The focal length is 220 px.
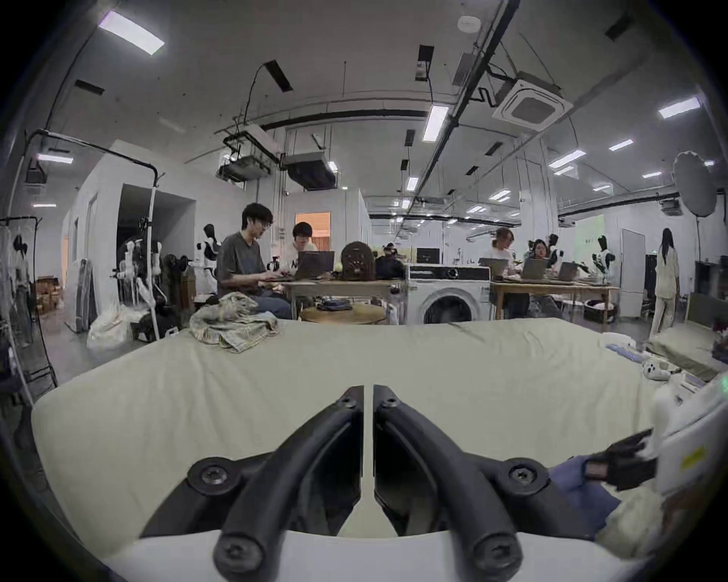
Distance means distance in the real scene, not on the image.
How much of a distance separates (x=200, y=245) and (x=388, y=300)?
10.198 ft

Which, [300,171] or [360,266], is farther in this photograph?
[300,171]

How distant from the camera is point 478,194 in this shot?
23.632ft

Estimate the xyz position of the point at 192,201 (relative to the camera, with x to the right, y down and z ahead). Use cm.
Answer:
(-376.2, -197.0, 348.2)

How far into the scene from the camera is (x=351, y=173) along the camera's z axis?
274.30 inches

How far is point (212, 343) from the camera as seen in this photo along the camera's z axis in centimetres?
62.1

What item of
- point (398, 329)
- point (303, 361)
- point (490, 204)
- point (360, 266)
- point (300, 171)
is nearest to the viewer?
point (303, 361)

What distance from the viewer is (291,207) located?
5.995 metres

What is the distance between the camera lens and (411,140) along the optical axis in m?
5.724

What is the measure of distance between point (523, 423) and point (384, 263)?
1.317 m

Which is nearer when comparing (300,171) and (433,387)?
(433,387)

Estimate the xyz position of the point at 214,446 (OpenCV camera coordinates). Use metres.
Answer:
(-0.237, 0.246, 0.228)

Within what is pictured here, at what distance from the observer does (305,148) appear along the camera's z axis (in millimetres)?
5643

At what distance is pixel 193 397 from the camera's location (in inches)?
13.05

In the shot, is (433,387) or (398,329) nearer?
(433,387)

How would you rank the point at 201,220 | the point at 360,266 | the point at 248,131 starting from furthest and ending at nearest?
the point at 201,220, the point at 248,131, the point at 360,266

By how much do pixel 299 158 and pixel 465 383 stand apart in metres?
5.674

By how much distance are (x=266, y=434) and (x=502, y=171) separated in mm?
8504

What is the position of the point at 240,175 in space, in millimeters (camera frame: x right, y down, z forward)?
(-3375, -3179, 4744)

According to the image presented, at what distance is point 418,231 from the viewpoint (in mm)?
7675

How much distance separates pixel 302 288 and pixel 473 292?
3.937ft

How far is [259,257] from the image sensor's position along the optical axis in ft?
5.504

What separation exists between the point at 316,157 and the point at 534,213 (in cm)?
628.1
